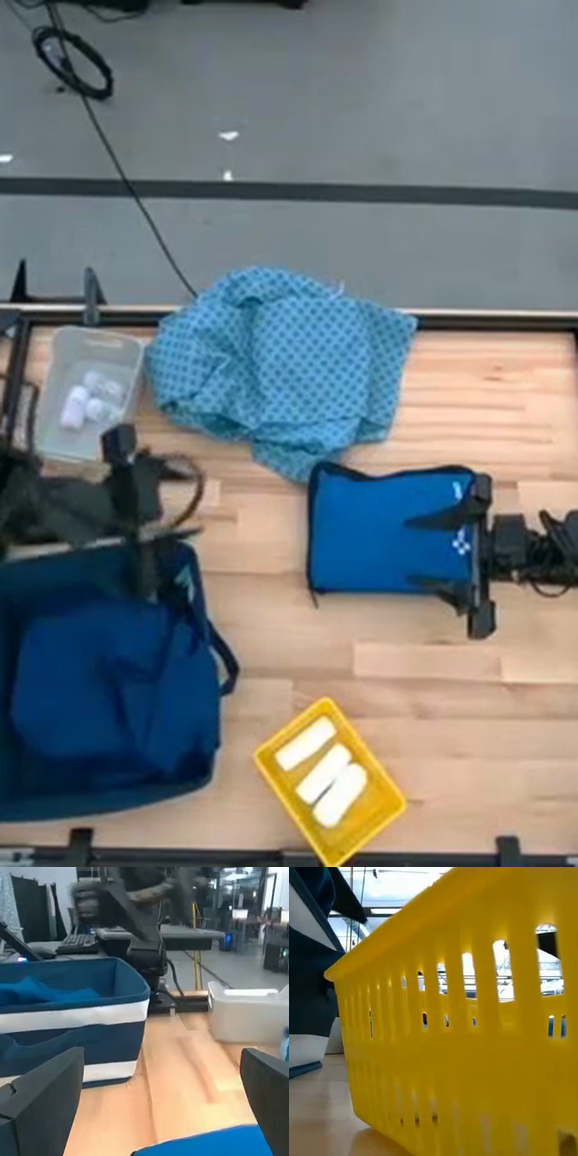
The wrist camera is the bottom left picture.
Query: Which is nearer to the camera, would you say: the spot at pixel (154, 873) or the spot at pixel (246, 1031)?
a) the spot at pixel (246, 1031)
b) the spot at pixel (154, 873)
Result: b
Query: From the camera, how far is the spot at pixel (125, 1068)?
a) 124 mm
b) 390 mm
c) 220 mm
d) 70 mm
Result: b
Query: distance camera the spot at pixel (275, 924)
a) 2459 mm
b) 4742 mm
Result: b
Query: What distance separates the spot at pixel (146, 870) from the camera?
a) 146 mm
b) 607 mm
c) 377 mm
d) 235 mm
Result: c
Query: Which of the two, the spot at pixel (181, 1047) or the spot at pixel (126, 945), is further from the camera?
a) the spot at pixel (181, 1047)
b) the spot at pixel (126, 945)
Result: b
